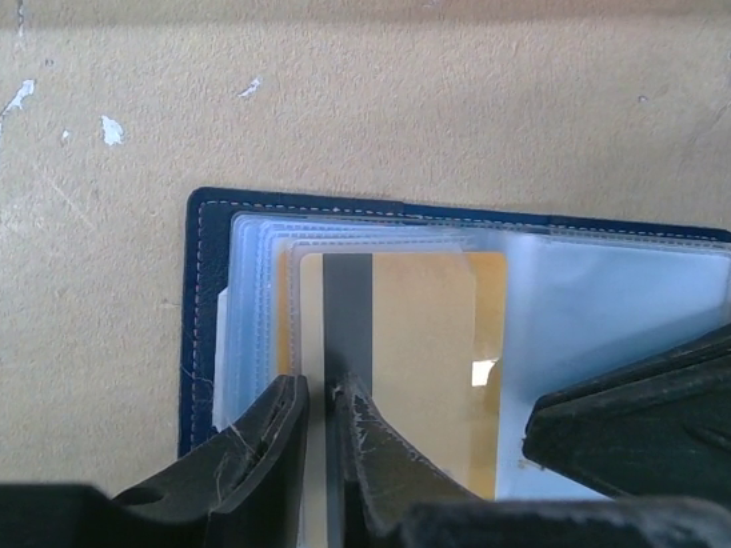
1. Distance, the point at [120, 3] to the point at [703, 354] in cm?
16.2 centimeters.
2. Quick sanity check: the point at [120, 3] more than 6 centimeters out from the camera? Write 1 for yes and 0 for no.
1
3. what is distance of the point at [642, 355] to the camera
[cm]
17.4 centimeters.
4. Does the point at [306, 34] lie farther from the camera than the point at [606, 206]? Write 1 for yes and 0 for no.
0
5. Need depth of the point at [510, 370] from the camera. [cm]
16.4 centimeters.
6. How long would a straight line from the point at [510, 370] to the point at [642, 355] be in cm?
4.4 centimeters.
